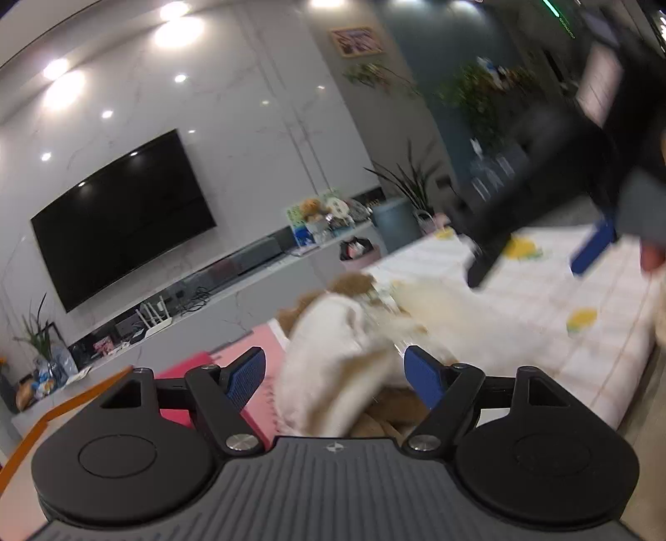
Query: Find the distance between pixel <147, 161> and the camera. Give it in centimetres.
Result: 149.0 cm
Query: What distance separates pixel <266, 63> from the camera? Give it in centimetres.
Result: 174.0 cm
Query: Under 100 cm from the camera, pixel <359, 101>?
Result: No
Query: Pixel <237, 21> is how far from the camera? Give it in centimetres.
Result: 160.0 cm
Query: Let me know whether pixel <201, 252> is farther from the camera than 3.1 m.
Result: No
